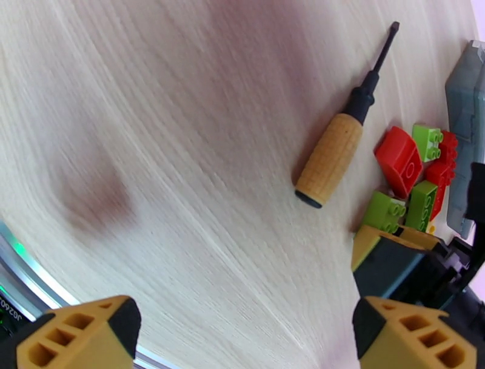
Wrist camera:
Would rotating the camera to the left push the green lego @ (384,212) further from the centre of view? yes
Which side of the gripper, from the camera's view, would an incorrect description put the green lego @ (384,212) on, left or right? left
